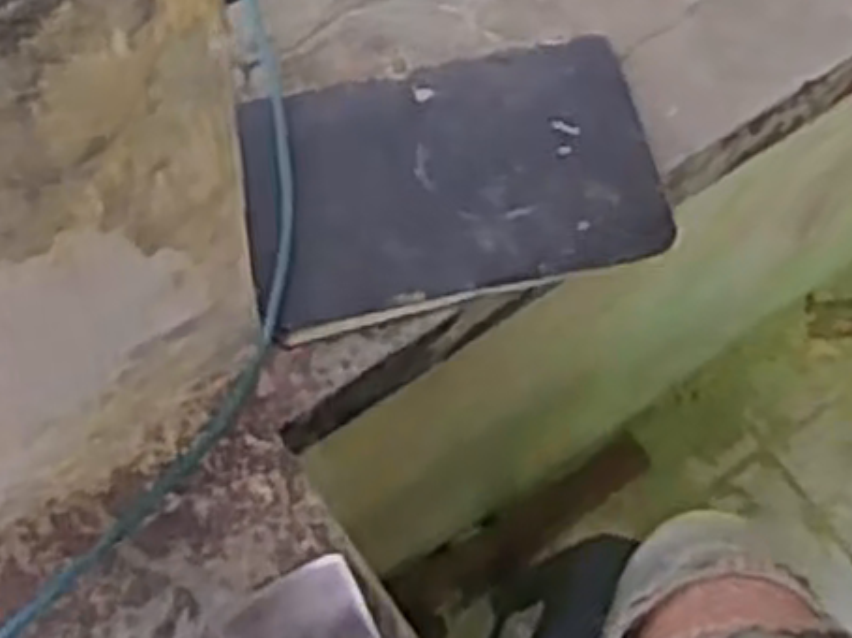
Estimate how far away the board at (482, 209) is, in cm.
74.4
